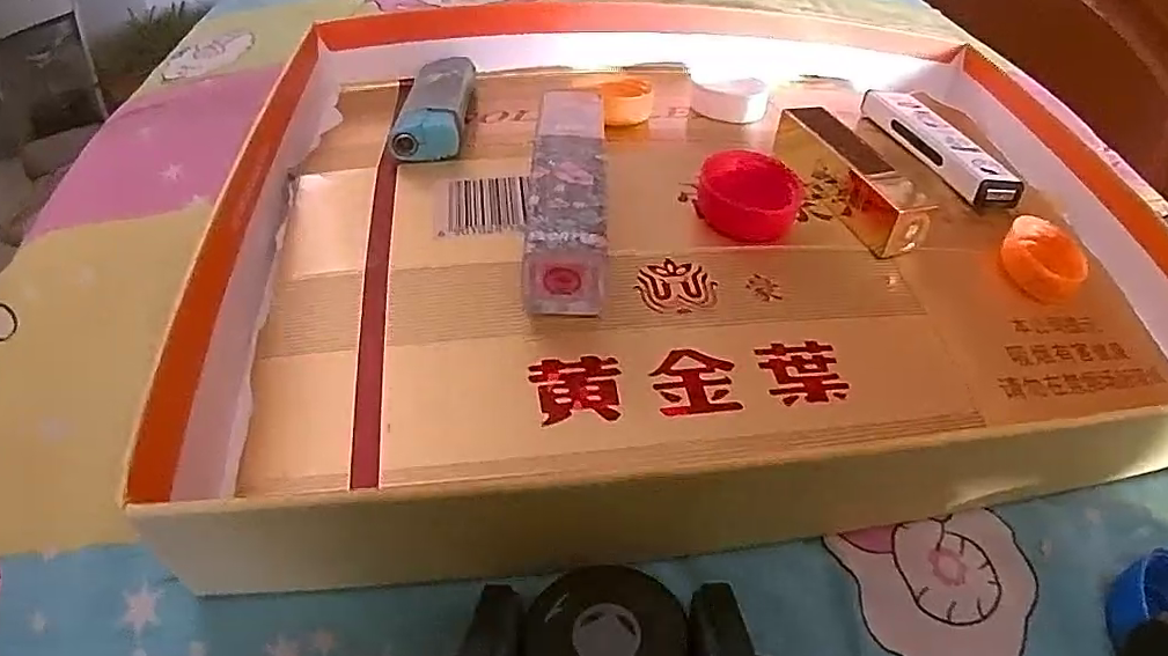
If the camera image is displayed rotated a half-turn, which side, left or right, would the patterned lighter located at x=568, y=205 be on relative to the orange cap located at x=1043, y=257? -> right
To keep the gold lighter located at x=861, y=182 from colliding with the patterned lighter located at x=568, y=205, which sideways direction in the image should it not be moved, right or left? -> left
Suppose a detector swapped the horizontal pixel positions of the orange cap located at x=1043, y=257 and the red cap located at x=748, y=196, with x growing rightward. Would the x-value it gives the orange cap located at x=1043, y=257 be too small or too large? -> too small
Which side of the white cap located at x=728, y=97 would I tap, left or right as seen in the image, to move it farther from the blue lighter located at x=433, y=118? -> left
From the camera's view, does putting your hand on the right side of the blue lighter located at x=433, y=118 and pushing move the blue lighter located at x=433, y=118 toward the white cap located at x=728, y=97? -> no
